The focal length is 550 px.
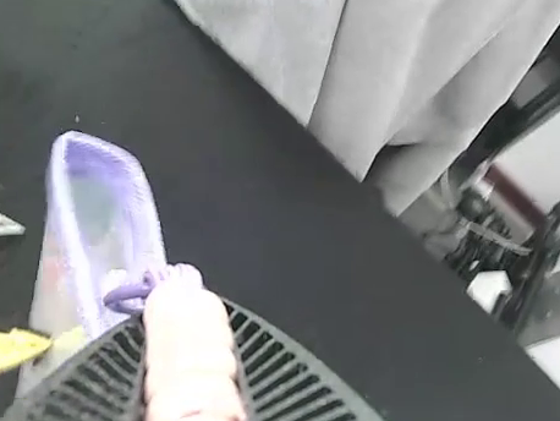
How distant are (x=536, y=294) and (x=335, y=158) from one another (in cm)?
93.9

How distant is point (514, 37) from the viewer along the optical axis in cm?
67.5

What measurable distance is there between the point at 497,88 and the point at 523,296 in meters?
0.704

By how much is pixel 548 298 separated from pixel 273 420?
4.428ft

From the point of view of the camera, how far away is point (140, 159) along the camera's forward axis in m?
0.461

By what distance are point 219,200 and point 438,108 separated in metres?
0.416

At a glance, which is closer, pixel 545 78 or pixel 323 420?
pixel 323 420

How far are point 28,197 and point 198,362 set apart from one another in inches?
13.58

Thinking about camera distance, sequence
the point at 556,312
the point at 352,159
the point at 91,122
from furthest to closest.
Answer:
the point at 556,312 → the point at 352,159 → the point at 91,122

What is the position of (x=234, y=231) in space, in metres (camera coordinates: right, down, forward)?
(-0.039, 0.018, 0.465)

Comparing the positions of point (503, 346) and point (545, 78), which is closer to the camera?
point (503, 346)

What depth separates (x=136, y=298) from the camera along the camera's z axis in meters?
0.145

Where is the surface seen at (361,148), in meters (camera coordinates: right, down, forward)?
(0.091, -0.070, 0.639)

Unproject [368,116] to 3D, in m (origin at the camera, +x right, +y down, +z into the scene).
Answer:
(0.093, -0.099, 0.599)

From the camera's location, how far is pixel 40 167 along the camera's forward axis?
0.418 metres

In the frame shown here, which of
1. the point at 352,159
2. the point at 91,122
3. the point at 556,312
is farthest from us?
the point at 556,312

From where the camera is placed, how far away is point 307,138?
1.836ft

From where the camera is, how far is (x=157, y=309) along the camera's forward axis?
0.117 m

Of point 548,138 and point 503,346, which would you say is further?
point 548,138

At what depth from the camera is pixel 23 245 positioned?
38.2 centimetres

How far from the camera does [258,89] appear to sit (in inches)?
22.27

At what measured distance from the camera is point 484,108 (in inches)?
30.02

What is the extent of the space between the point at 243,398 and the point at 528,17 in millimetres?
679
